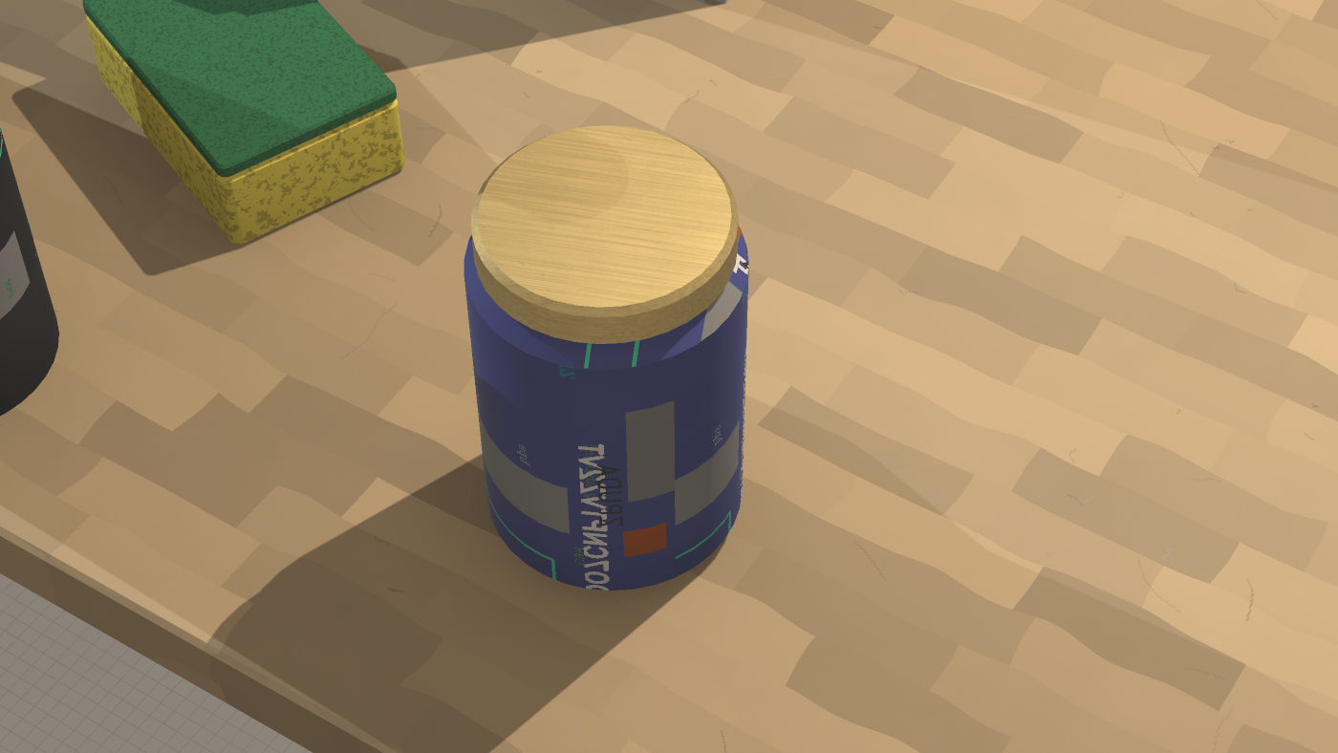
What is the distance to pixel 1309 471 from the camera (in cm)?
79.1

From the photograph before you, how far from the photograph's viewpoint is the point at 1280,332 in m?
0.830

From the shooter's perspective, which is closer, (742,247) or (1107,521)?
(742,247)

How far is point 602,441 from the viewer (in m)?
0.697

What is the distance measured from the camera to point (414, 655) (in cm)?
74.6

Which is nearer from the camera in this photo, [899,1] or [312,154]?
[312,154]

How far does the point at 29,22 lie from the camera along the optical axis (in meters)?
0.938

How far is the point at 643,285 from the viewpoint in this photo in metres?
0.667

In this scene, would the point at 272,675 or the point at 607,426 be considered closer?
the point at 607,426

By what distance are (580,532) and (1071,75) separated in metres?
0.303

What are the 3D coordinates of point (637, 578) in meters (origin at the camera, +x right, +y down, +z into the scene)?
(-0.010, 0.063, 0.750)

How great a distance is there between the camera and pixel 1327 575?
76.3 centimetres

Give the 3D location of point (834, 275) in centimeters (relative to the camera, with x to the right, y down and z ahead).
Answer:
(5.8, -3.5, 84.9)

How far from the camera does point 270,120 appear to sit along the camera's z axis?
84.3 centimetres

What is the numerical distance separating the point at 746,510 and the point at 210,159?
224 mm

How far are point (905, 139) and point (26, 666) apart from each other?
85.2cm

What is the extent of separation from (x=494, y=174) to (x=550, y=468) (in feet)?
0.291
